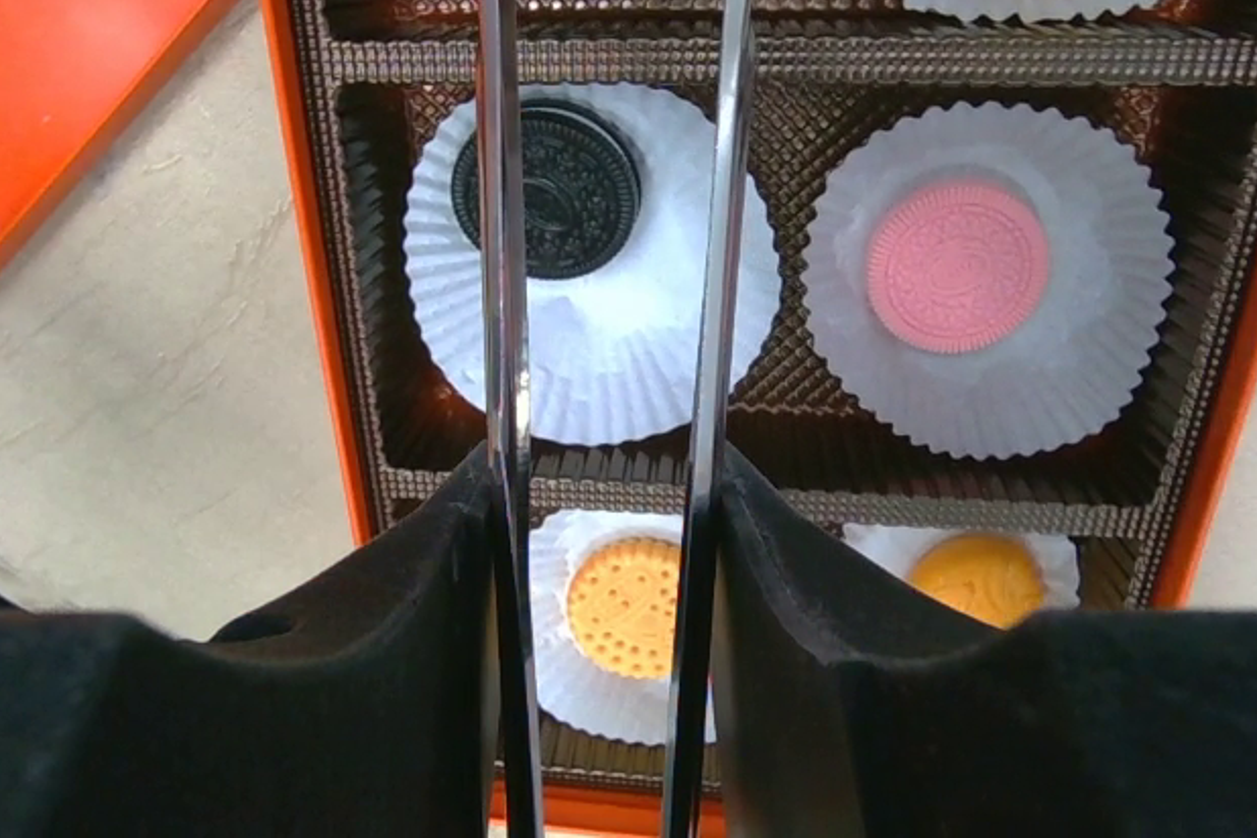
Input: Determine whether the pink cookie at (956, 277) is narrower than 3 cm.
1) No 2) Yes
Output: 1)
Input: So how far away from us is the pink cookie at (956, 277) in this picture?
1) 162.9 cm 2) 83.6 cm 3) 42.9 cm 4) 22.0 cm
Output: 4)
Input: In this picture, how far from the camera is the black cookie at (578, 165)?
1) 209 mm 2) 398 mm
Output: 1)
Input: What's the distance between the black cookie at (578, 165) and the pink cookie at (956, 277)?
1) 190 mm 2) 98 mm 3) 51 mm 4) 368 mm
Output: 2)
